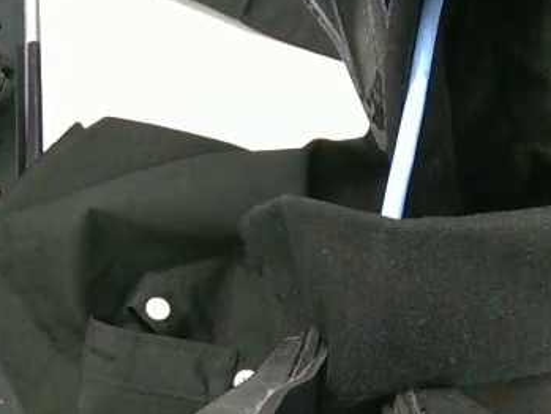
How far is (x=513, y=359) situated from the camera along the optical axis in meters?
0.107

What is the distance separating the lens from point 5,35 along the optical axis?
0.497 meters

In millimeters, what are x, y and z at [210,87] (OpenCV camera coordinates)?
(-42, -79, 435)

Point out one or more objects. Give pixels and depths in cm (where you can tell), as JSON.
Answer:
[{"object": "hanger", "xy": [419, 81]}, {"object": "collar fabric", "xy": [523, 286], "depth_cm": 10.3}]

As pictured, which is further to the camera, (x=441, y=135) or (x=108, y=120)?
(x=108, y=120)

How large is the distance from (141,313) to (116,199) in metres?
0.060

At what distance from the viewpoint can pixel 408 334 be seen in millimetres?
103

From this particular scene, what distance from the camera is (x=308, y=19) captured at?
0.433m

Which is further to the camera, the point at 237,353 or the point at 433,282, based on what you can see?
the point at 237,353

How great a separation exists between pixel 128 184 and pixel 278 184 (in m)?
0.080

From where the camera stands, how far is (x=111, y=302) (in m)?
0.319

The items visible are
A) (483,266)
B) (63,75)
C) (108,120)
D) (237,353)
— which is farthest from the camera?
(63,75)

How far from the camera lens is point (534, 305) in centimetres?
10.4

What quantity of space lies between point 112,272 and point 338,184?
0.121 m

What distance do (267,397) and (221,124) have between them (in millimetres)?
337

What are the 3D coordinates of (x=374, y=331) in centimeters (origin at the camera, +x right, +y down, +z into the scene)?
(1.7, 2.1, 10.4)

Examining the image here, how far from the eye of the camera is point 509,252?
3.97 inches

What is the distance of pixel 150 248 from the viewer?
1.043ft
